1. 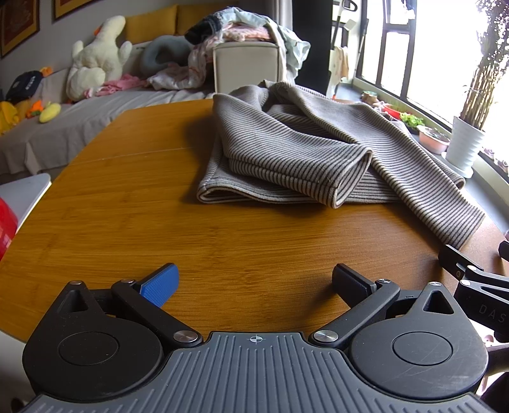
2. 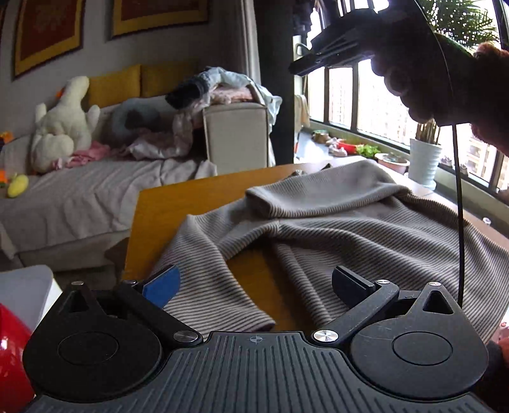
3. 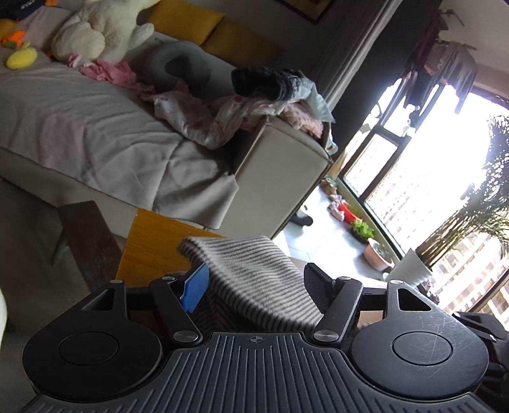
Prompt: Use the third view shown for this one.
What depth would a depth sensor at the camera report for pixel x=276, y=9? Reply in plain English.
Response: Seen from the camera, pixel x=276, y=9 lies at a depth of 100.3 cm.

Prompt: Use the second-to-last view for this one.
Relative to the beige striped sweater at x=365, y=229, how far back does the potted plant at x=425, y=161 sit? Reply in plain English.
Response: The potted plant at x=425, y=161 sits deeper in the scene than the beige striped sweater at x=365, y=229, by 122.5 cm.

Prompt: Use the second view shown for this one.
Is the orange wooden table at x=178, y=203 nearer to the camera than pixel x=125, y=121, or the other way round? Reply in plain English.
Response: Weighing pixel x=125, y=121 against the orange wooden table at x=178, y=203 for camera distance, the nearer is the orange wooden table at x=178, y=203.

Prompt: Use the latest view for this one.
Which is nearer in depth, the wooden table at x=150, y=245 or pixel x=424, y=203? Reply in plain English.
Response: For the wooden table at x=150, y=245 versus pixel x=424, y=203, closer to the camera is the wooden table at x=150, y=245.

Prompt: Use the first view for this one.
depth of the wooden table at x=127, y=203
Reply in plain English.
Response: The depth at the wooden table at x=127, y=203 is 21.1 cm.

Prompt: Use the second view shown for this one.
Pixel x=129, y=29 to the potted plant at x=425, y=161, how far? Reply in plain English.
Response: The vector from pixel x=129, y=29 to the potted plant at x=425, y=161 has a length of 237.8 cm.

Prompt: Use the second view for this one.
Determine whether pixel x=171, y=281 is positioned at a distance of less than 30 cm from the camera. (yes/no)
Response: yes

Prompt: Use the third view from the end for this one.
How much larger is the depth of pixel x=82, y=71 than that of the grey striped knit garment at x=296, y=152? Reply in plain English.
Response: Pixel x=82, y=71 is farther from the camera than the grey striped knit garment at x=296, y=152 by 79.3 cm.

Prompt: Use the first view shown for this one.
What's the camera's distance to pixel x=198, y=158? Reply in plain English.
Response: The camera sees pixel x=198, y=158 at a depth of 27.4 cm.

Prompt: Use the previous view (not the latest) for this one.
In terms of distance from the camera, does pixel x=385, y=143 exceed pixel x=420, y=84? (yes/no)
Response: yes

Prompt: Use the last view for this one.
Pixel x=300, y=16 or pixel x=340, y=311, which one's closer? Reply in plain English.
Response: Looking at pixel x=340, y=311 and pixel x=300, y=16, what sits nearer the lens is pixel x=340, y=311.

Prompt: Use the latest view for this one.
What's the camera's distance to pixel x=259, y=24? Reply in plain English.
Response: Looking through the camera, pixel x=259, y=24 is about 105.3 cm away.

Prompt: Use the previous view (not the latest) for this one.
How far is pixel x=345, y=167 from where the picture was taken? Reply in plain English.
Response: Seen from the camera, pixel x=345, y=167 lies at a depth of 41.3 cm.

